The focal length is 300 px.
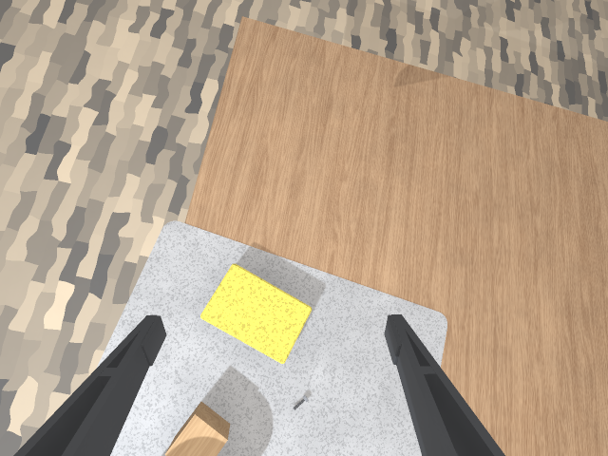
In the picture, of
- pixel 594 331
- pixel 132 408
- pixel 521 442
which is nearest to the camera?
pixel 132 408

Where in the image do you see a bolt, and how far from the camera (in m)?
[300, 403], 0.364 m

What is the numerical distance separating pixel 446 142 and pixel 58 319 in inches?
45.04

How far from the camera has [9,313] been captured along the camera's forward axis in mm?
903

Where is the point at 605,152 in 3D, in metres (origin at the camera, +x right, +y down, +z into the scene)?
(0.551, -0.138, 0.554)

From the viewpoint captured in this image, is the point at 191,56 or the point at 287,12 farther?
the point at 287,12

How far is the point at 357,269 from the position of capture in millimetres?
422

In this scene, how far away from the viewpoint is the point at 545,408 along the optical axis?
1.385ft

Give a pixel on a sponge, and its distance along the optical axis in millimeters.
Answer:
(256, 313), 355 millimeters

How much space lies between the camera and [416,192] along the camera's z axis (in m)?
0.47

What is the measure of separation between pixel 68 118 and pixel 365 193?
1152 millimetres

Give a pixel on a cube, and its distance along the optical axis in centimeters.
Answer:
(200, 434), 30.8 centimeters

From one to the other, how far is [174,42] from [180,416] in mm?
1336

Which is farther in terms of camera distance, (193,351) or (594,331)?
(594,331)

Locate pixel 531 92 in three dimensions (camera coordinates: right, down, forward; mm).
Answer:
(1107, -658, 1477)

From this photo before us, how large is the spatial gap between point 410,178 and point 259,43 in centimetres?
31.9

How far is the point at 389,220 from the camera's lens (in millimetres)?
447

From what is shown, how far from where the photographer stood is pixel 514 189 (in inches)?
19.67

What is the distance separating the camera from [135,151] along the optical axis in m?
1.08

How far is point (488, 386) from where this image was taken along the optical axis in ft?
1.36
